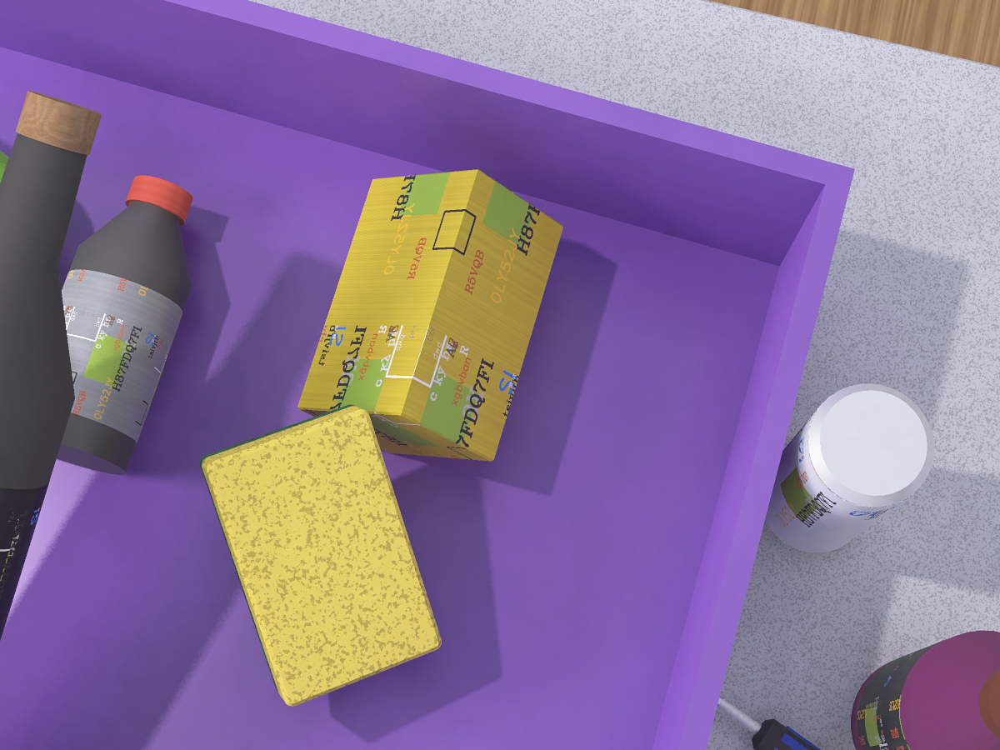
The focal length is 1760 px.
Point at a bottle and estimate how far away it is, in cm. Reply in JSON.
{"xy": [123, 322], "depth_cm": 82.1}
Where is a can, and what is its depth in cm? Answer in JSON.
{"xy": [849, 467], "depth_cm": 73.2}
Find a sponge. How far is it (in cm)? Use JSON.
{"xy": [321, 553], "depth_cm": 76.8}
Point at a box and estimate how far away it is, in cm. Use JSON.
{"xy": [434, 312], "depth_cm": 78.4}
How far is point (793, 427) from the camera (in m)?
0.874
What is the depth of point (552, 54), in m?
0.922
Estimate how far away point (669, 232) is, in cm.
89.0
